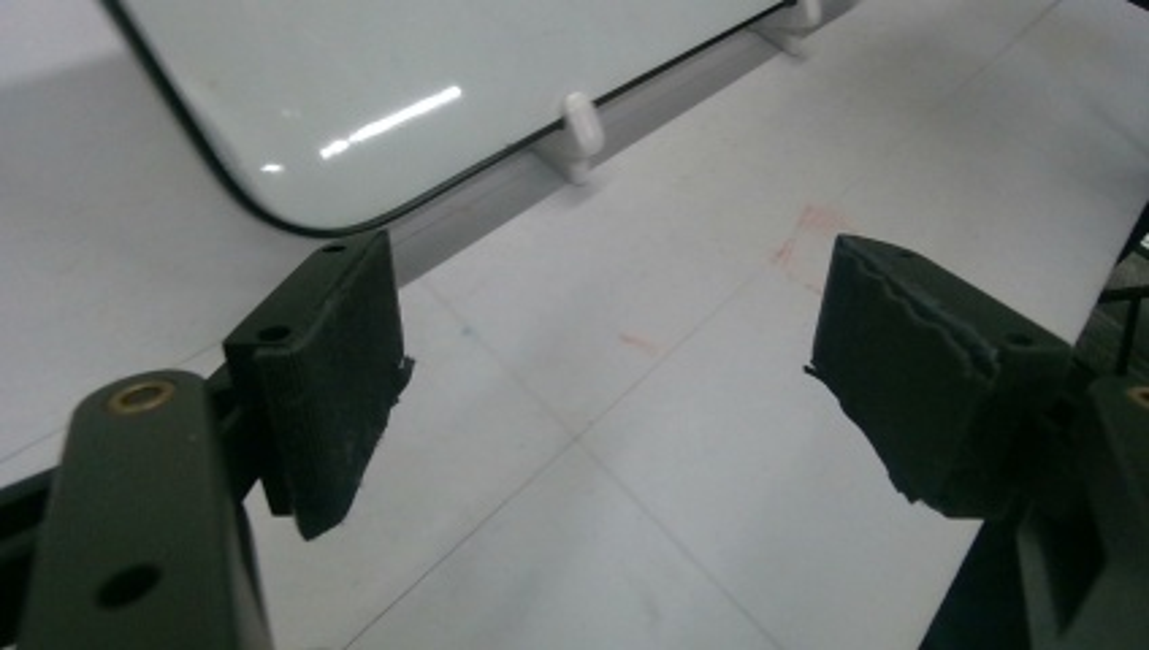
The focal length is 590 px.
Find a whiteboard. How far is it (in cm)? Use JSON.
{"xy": [353, 98], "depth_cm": 16.6}
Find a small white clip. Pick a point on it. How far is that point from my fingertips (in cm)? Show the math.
Where the fingertips would meet: pixel (600, 299), depth ≈ 10.8 cm
Small white clip: pixel (567, 147), depth ≈ 22.3 cm
Ahead = object depth - fingertip depth = 22.3 - 10.8 = 11.5 cm
Right of the fingertips ≈ -0.7 cm
Down from the fingertips ≈ -6.3 cm
Total distance = √(ahead² + right² + down²) = √(11.5² + (-0.7)² + (-6.3)²) = 13.1 cm
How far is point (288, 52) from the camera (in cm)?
15.4
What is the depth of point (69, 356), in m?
0.17
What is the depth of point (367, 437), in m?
0.09
